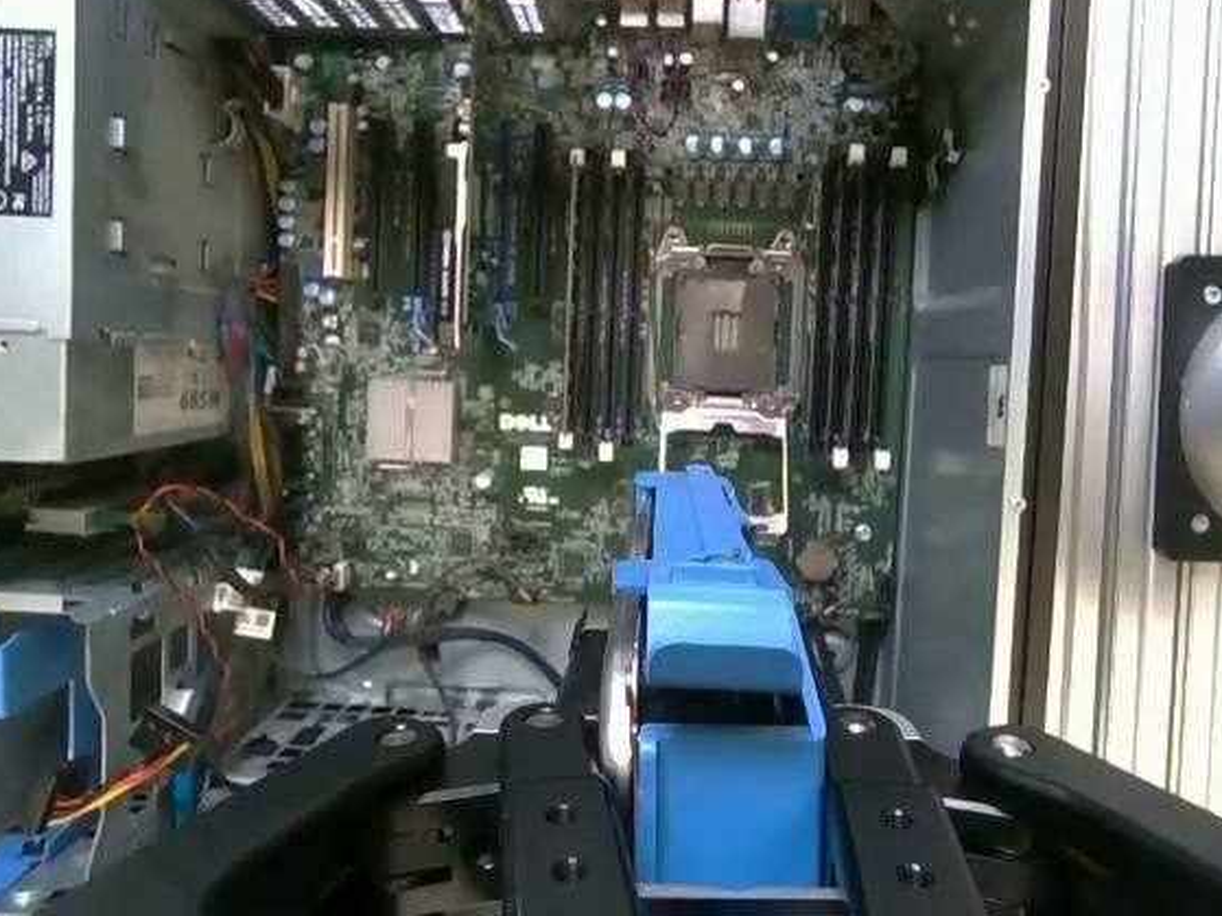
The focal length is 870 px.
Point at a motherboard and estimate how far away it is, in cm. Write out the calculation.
Pixel: (608, 254)
Opposite edges: (283, 307), (906, 319)
Size in pixels = √((906 − 283)² + (319 − 307)²) = 623 px
Actual size ≈ 31.8 cm
Distance = focal length × actual size ÷ size in pixels = 870 × 31.8 ÷ 623 = 44.4 cm
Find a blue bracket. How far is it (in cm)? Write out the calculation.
Pixel: (731, 794)
Opposite edges: (642, 685), (813, 672)
Size in pixels = √((813 − 642)² + (685 − 672)²) = 171 px
Actual size ≈ 2.2 cm
Distance = focal length × actual size ÷ size in pixels = 870 × 2.2 ÷ 171 = 11.2 cm
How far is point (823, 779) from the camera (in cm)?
10.3
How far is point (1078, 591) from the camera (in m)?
0.472
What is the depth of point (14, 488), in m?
0.358
